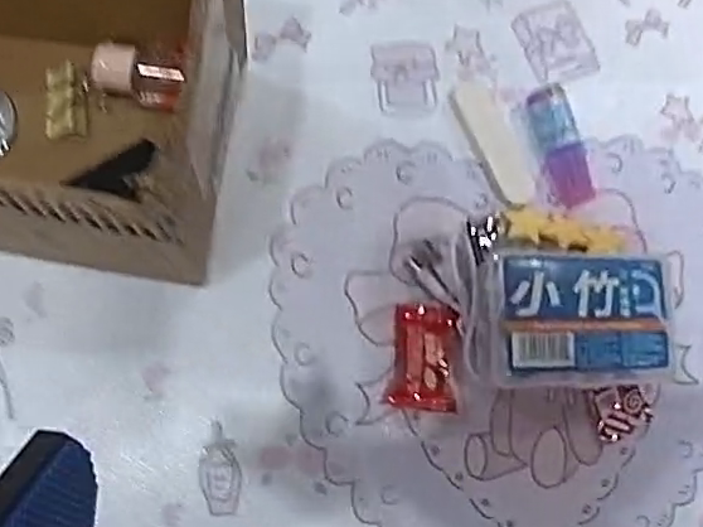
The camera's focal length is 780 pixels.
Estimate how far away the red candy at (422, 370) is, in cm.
34.3
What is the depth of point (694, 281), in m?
0.365
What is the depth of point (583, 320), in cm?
30.6
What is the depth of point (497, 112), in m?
0.357
